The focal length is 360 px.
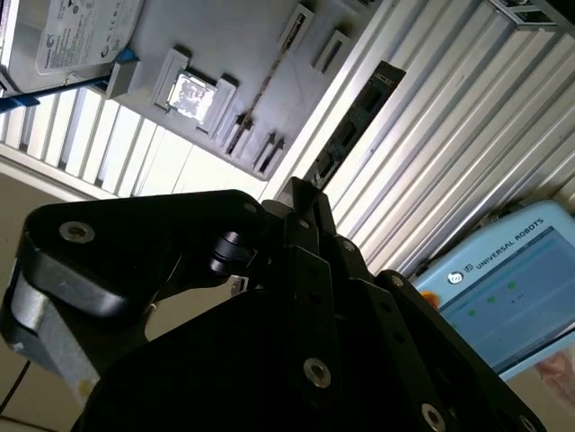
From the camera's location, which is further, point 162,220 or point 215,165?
point 215,165

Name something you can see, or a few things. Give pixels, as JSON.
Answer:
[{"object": "ram", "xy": [359, 112]}]

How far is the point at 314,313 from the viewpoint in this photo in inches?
2.98

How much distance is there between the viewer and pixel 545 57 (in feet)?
1.035

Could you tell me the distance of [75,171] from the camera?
37.8 centimetres

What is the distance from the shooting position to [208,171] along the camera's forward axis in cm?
37.6

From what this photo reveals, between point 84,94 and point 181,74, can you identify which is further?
point 84,94

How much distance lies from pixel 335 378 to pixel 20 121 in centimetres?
42.0

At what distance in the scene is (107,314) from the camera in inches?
2.73

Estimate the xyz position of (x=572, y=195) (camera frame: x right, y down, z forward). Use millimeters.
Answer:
(311, -21, 382)

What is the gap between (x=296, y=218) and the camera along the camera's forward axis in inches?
4.73

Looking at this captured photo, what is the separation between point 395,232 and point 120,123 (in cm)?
31.6

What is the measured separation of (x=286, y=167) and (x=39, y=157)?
0.261m

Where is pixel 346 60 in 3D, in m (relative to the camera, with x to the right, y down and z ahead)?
(0.054, -0.139, 0.318)

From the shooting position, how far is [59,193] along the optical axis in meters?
0.391

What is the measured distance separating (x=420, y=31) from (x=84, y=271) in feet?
1.096

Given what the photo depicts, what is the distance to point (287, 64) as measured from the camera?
318 millimetres

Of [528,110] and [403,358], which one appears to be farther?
[528,110]
